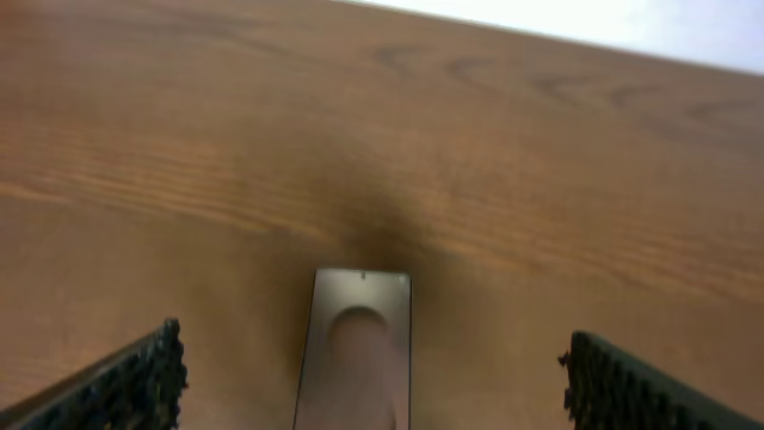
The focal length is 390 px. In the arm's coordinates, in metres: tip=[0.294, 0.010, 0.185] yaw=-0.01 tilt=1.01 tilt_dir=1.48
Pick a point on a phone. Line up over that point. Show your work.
Phone: pixel (353, 392)
Going straight down, the gripper lands at: (345, 415)
Gap right in the picture ≈ 0.005 m
Gap up in the picture ≈ 0.015 m
Picture right, in the arm's axes = (cos(yaw), sin(yaw)) = (cos(-0.01), sin(-0.01)) = (1.000, -0.010)
Picture up, in the arm's axes = (-sin(yaw), cos(yaw)) = (0.010, 1.000)
Move = gap right × picture right + gap up × picture up = 0.005 × (1.000, -0.010) + 0.015 × (0.010, 1.000) = (0.005, 0.015) m
Goal = tip + move = (0.294, 0.010) + (0.005, 0.015) = (0.299, 0.025) m
Length of the move = √(0.005² + 0.015²) = 0.016 m
Lined up before the move (within 0.02 m)? 0.016 < 0.02, so yes
